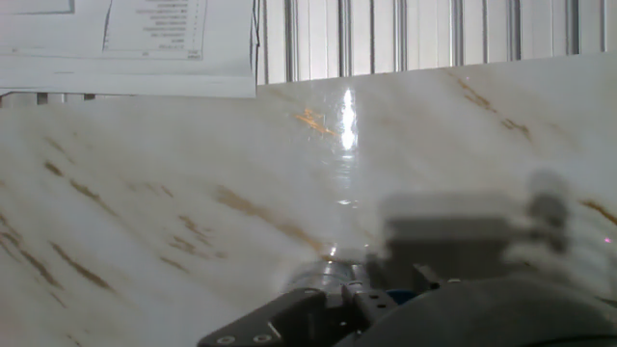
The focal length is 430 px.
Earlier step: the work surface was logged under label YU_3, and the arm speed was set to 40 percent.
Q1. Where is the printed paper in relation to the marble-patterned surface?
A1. The printed paper lies partly over the upper left edge of the marble-patterned surface.

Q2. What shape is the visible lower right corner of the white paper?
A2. It is roughly a right-angled corner with straight edges.

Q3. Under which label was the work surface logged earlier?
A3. The work surface was logged under label YU_3.

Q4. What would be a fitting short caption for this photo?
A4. Gripper above a marble-patterned surface

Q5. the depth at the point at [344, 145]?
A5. Looks like 36.3 centimeters.

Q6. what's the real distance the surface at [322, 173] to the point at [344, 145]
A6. Looks like 3.0 centimeters.

